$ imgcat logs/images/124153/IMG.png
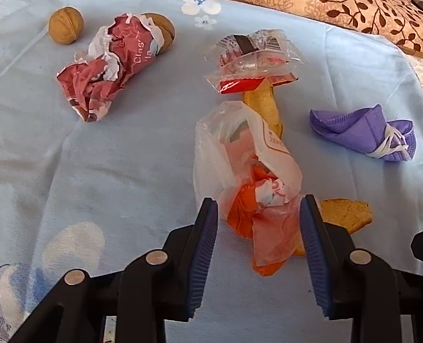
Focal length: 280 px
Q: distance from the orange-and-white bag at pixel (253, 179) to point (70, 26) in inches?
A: 8 in
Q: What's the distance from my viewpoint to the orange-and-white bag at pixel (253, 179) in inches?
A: 5 in
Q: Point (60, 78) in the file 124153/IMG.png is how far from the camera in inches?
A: 7 in
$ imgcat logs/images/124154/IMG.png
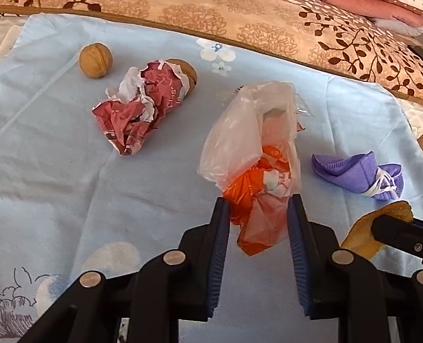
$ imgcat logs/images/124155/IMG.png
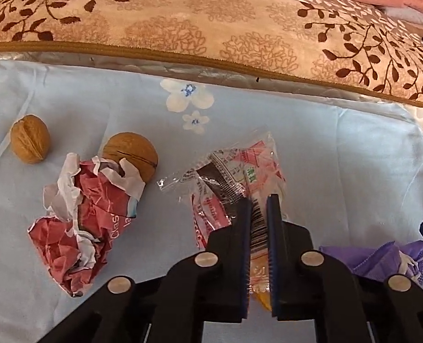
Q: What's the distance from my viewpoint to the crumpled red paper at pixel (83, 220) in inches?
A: 5 in
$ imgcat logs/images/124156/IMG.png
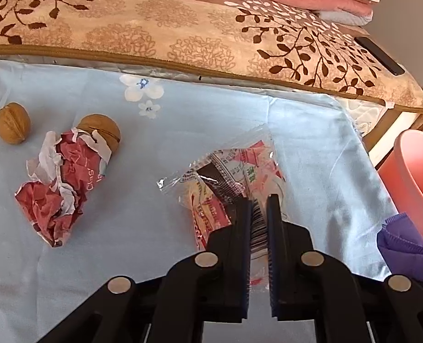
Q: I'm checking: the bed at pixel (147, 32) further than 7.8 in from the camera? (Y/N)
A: Y
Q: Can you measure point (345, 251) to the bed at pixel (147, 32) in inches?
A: 15 in
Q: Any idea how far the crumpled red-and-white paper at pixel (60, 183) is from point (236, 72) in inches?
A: 13 in
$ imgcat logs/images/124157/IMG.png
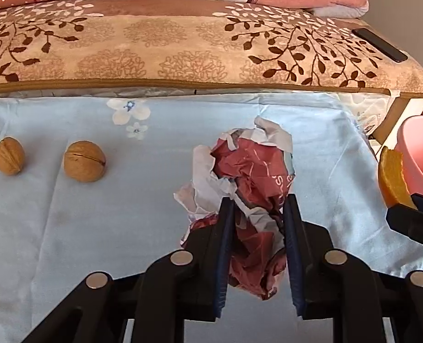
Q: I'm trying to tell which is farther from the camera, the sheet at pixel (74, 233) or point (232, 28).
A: Point (232, 28)
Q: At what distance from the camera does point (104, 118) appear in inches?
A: 11 in
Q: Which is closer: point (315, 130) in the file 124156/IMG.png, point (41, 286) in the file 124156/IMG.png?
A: Point (41, 286) in the file 124156/IMG.png
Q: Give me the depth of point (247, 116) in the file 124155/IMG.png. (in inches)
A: 10 in
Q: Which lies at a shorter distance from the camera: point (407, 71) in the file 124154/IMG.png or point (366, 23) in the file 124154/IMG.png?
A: Point (407, 71) in the file 124154/IMG.png
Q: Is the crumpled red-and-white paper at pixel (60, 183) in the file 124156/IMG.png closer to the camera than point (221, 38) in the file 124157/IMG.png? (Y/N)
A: Y
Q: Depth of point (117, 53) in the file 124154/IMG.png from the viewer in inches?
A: 11 in
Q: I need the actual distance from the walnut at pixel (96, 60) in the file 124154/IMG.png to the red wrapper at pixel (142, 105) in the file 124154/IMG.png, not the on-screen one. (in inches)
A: 4 in
